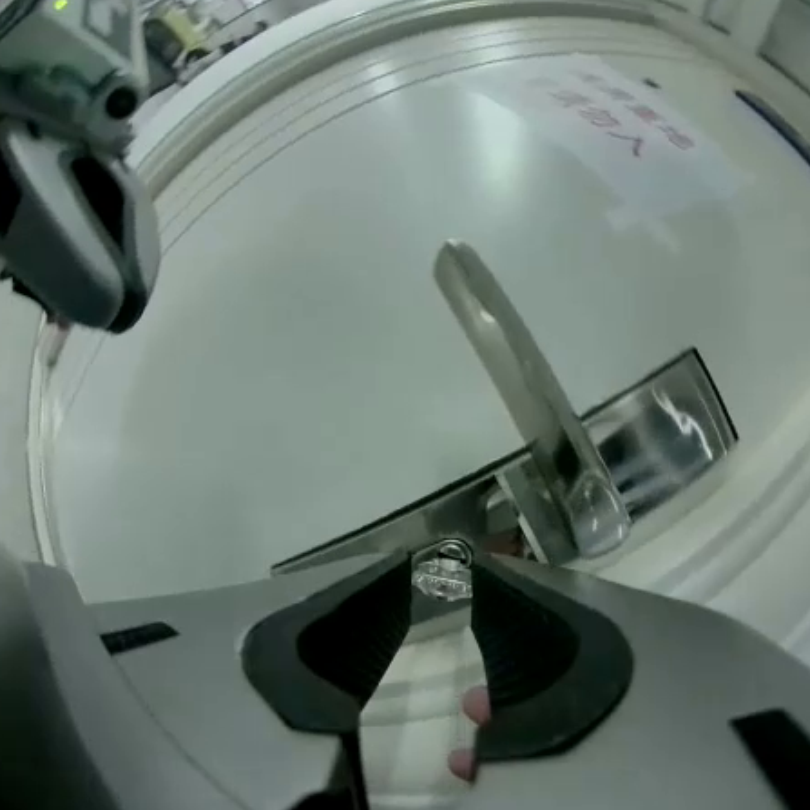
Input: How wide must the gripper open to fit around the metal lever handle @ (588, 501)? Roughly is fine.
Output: 2 cm
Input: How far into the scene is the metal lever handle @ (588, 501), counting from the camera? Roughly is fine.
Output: 9 cm
